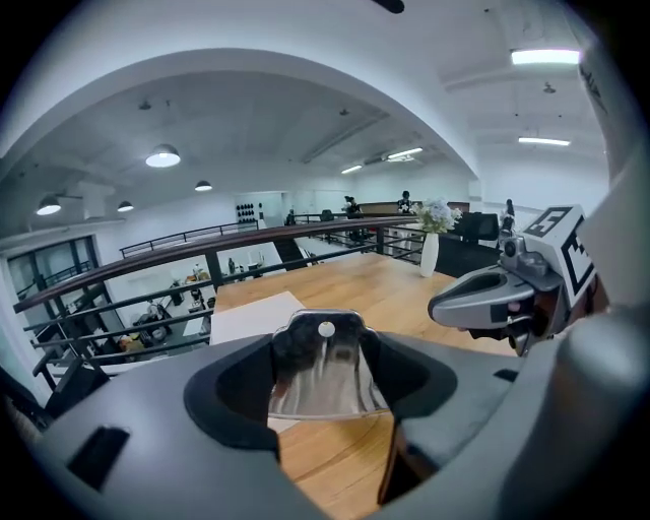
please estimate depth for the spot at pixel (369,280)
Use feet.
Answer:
About 2.2 ft
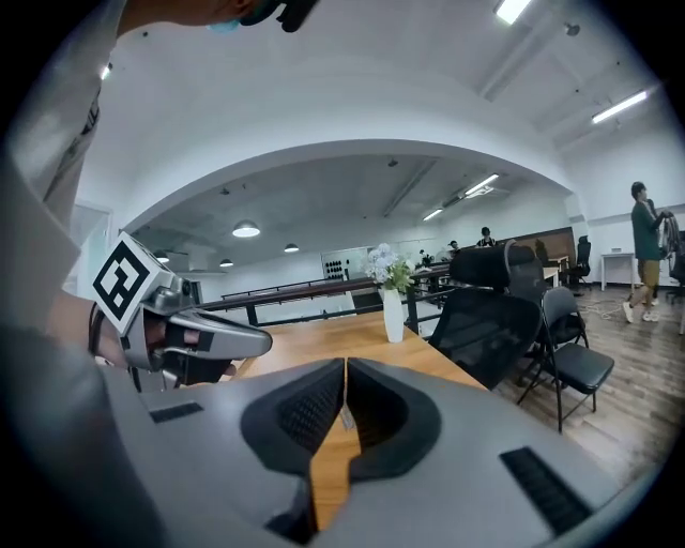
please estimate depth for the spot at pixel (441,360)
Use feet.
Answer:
About 1.5 ft
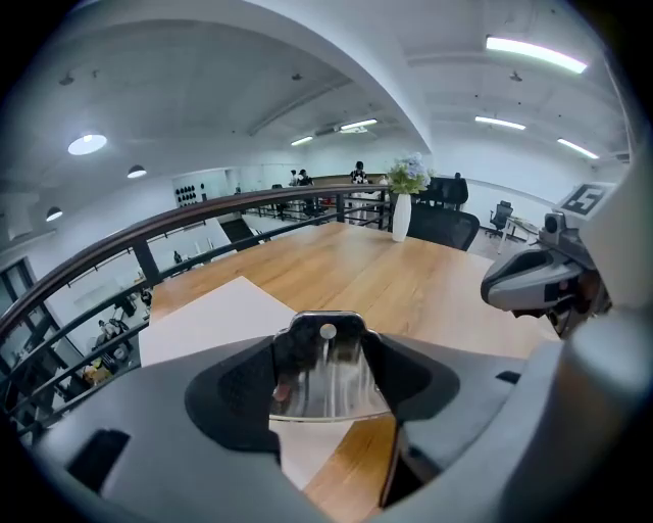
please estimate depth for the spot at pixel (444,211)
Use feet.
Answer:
About 2.5 ft
